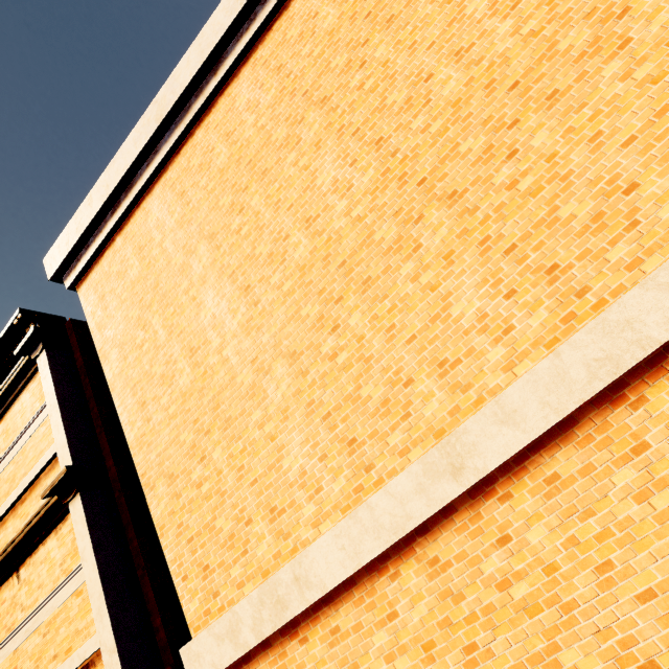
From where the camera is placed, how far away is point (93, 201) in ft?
19.7

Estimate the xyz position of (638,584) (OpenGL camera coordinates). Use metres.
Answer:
(1.98, -1.63, -2.18)

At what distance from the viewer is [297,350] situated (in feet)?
12.2

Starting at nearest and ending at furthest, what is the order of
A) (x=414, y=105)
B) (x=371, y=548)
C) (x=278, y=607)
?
(x=371, y=548), (x=278, y=607), (x=414, y=105)

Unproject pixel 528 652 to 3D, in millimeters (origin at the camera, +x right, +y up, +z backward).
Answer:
(1371, -2251, -2365)

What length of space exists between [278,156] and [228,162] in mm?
940

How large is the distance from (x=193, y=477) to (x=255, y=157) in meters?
4.28

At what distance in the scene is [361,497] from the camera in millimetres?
3107

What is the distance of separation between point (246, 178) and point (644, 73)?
4.21 meters

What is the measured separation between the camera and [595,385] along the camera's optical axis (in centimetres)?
239

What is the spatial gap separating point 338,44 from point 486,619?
6.25 meters

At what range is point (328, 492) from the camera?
3258 millimetres

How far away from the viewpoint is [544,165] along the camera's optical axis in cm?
291

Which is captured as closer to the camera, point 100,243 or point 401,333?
point 401,333

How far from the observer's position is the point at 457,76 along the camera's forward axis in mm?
3451

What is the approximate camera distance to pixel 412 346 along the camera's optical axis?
315cm

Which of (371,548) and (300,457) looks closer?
(371,548)

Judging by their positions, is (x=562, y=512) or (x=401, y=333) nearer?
(x=562, y=512)

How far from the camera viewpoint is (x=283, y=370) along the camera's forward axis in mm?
3766

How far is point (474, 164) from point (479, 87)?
2.77ft

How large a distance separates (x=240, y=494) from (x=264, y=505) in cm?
34

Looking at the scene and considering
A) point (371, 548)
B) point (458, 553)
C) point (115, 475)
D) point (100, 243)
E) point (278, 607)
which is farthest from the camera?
point (100, 243)

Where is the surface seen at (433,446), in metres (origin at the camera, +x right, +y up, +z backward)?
(0.86, -0.97, -2.90)
